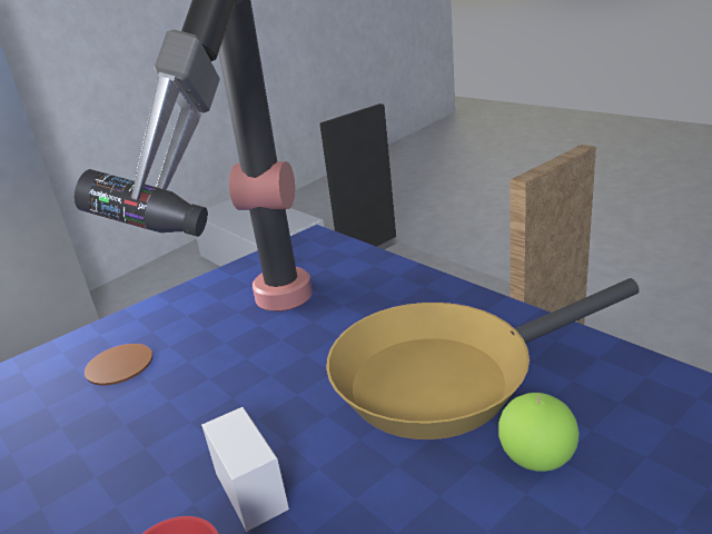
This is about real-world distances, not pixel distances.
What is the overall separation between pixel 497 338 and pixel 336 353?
0.206 meters

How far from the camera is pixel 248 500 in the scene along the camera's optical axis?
585 millimetres

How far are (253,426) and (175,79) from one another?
0.347 m

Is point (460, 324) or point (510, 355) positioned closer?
point (510, 355)

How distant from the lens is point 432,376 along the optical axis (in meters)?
0.770

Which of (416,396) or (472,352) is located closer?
(416,396)

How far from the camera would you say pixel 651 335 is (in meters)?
2.283

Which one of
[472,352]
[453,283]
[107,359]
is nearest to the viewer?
[472,352]

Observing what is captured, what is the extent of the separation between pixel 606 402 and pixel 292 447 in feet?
1.177

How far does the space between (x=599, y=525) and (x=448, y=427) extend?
0.166m

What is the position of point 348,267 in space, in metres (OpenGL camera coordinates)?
(-0.012, -0.001, -1.067)

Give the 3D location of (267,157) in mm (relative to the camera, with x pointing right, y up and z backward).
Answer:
(-124, 154, -872)

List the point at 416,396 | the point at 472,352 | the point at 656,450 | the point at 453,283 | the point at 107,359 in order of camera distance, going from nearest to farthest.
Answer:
1. the point at 656,450
2. the point at 416,396
3. the point at 472,352
4. the point at 107,359
5. the point at 453,283

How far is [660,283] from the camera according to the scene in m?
2.594

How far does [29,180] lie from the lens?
2434 mm

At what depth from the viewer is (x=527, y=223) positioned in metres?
1.748

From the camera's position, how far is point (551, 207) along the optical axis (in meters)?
1.808

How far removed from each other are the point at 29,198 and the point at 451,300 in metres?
2.115

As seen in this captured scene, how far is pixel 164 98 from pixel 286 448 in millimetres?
391

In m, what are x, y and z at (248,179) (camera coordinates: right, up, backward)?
(-0.153, 0.124, -0.881)

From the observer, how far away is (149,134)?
0.581m

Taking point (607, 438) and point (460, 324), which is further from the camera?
point (460, 324)

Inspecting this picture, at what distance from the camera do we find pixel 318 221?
295.8 centimetres
